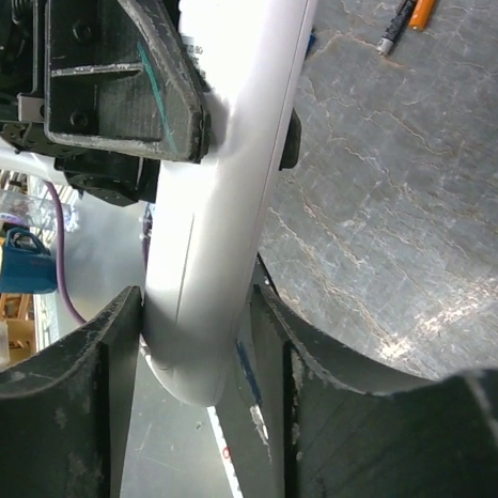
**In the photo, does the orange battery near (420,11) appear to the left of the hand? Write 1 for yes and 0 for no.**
0

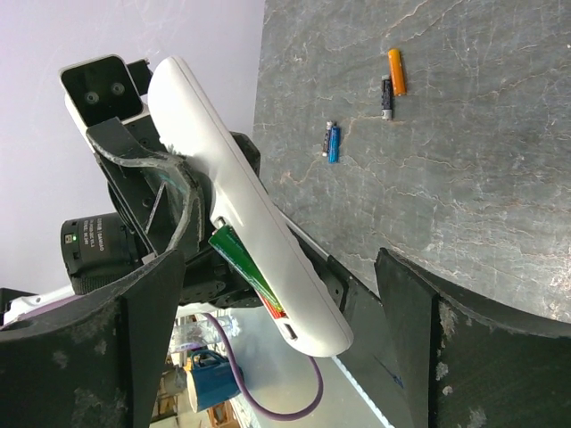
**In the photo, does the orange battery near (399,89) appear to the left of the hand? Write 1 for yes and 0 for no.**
0

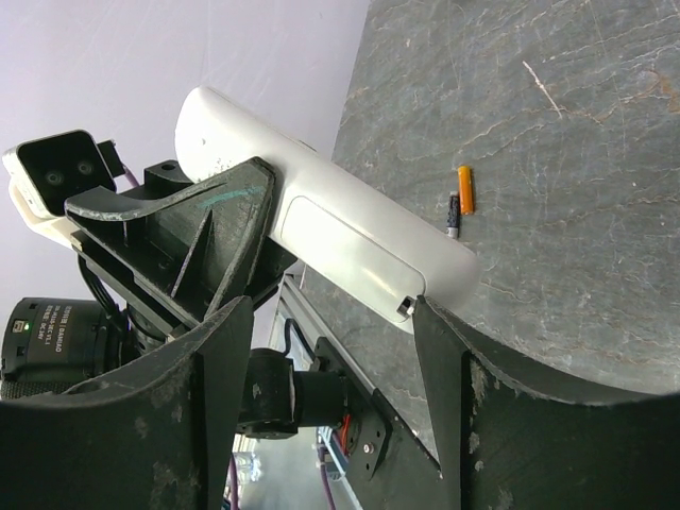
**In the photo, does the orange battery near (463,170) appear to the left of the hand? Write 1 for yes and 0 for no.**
0

